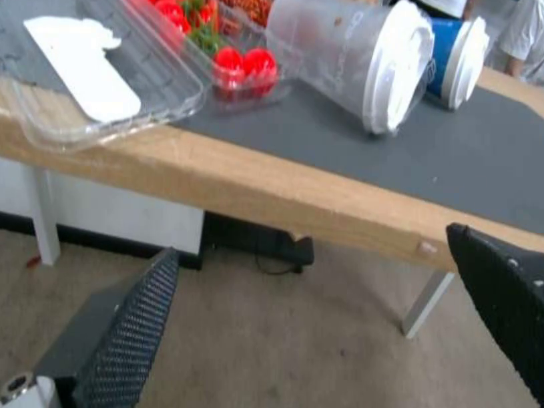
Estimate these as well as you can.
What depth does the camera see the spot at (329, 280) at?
1223 millimeters.
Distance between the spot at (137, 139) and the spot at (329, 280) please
1101 millimeters.
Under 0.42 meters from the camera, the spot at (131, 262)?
No.
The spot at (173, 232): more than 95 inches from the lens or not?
No.
